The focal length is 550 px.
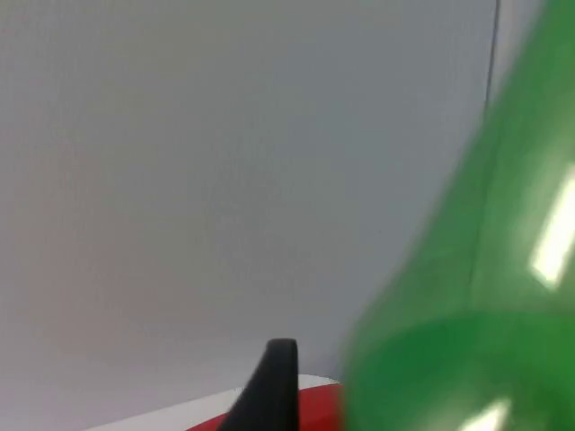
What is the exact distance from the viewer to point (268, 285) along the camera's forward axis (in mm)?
306

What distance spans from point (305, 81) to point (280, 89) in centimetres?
1.3

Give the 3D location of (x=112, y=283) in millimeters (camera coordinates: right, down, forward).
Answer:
(-86, 28, 268)

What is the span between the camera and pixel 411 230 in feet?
1.08

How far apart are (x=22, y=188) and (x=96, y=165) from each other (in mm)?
31

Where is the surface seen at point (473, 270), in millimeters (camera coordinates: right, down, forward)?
(122, 30, 368)

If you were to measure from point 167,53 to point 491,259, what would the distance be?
0.25m

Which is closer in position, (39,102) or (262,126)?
(39,102)

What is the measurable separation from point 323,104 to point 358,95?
0.02 m

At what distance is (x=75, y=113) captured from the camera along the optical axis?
0.756 feet

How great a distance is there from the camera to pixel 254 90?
25.6cm

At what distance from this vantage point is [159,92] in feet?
0.79

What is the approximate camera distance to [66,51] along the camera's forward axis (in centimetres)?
22.0

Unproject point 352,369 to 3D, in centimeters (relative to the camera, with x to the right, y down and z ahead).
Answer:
(4.0, 9.3, 35.8)

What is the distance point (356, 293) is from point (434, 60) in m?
0.14

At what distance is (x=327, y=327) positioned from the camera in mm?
338

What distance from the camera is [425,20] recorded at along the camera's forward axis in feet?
0.90

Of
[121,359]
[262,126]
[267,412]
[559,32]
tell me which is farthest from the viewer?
[559,32]

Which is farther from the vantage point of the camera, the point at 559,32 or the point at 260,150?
the point at 559,32

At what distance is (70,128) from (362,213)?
157 mm

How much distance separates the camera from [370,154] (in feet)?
0.97

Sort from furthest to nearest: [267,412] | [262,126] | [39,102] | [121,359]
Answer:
1. [121,359]
2. [262,126]
3. [39,102]
4. [267,412]

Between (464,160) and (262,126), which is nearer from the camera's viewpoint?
(262,126)
